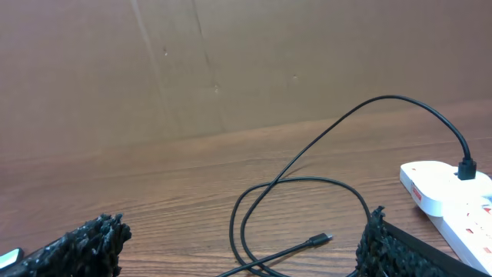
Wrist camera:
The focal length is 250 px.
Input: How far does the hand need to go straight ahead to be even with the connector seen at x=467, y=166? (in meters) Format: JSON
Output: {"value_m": 0.151}
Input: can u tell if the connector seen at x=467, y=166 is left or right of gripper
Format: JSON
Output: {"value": "right"}
